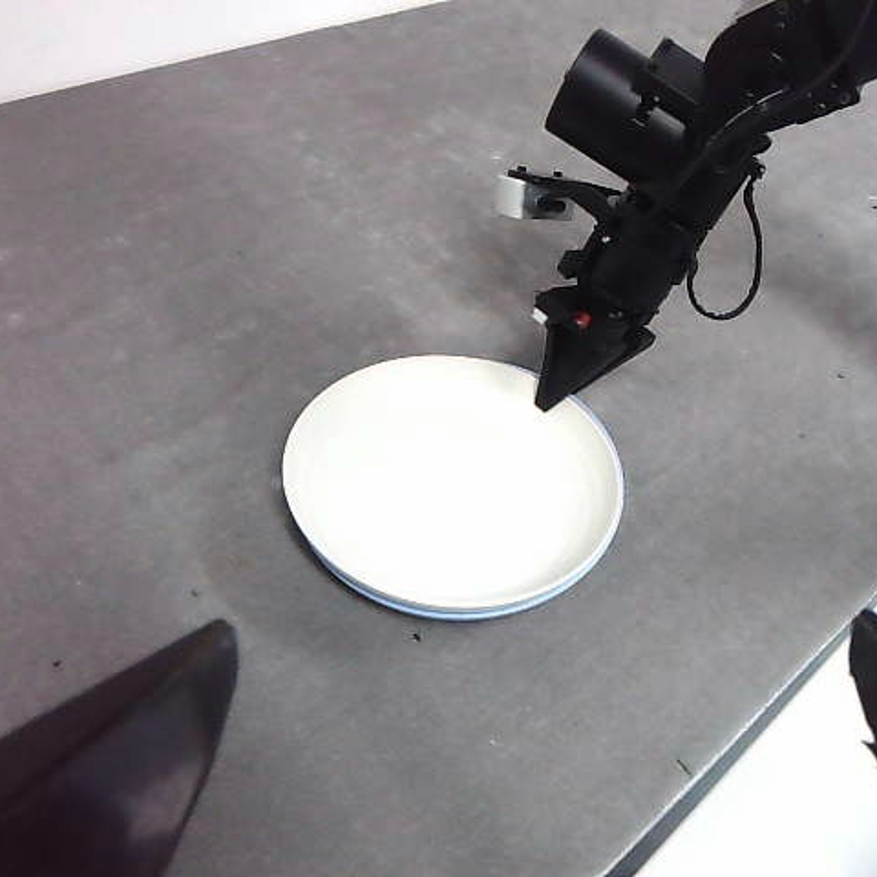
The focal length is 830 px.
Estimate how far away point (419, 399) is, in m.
0.55
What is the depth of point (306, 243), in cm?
66.3
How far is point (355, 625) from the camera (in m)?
0.46
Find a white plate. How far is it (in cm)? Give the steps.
Pixel: (452, 479)
Edges: (282, 487), (623, 487)
Apparent size = 623 - 282 = 341 px
Real size ≈ 20.9 cm
Distance from the camera = focal length · real size / apparent size = 830 · 20.9 / 341 = 50.9 cm
